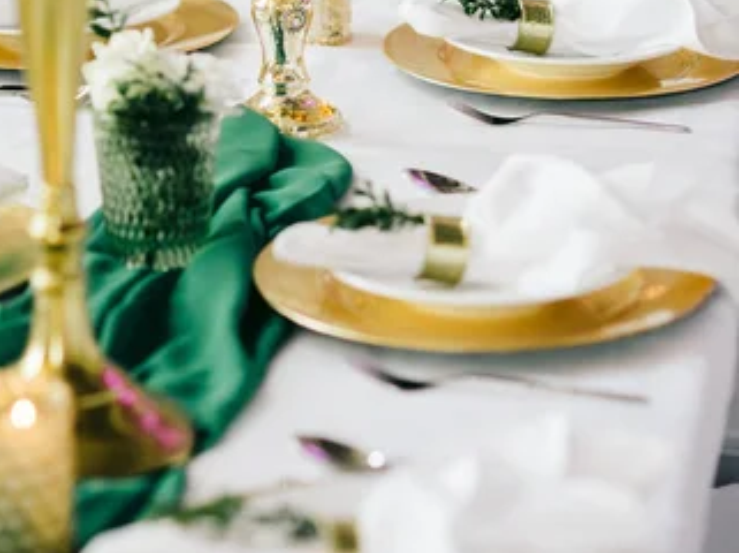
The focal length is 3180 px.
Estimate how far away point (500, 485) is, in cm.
183.5
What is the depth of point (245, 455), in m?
2.013
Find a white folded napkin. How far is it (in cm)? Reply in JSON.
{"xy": [445, 547], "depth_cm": 177.5}
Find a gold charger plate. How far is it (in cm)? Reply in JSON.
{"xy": [480, 323], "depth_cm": 214.4}
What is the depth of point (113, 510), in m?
1.927
